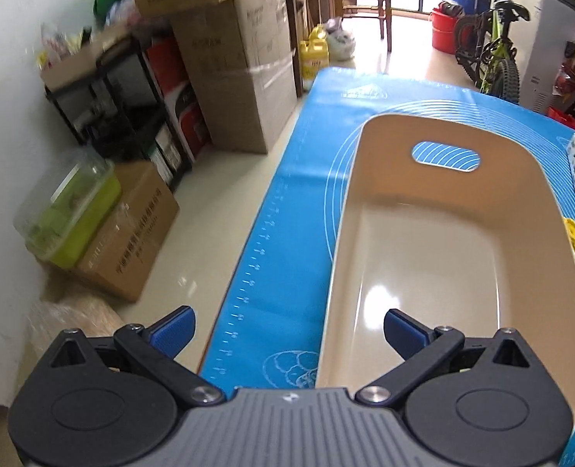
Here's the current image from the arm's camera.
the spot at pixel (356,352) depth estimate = 9.8 in
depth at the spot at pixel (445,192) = 12.4 in
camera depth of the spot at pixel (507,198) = 10.5 in
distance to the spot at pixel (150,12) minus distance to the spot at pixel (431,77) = -32.7 in
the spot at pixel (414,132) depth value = 10.9 in
